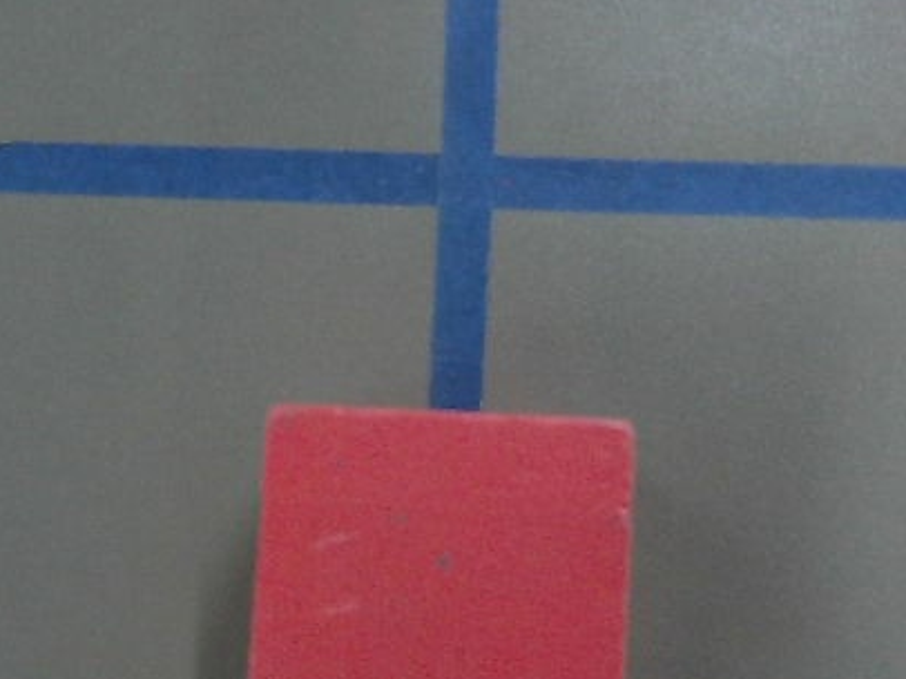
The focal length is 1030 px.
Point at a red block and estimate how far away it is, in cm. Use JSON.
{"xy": [445, 550], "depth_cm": 14.1}
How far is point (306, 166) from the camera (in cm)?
19.6
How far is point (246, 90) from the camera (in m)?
0.198
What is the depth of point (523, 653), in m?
0.139
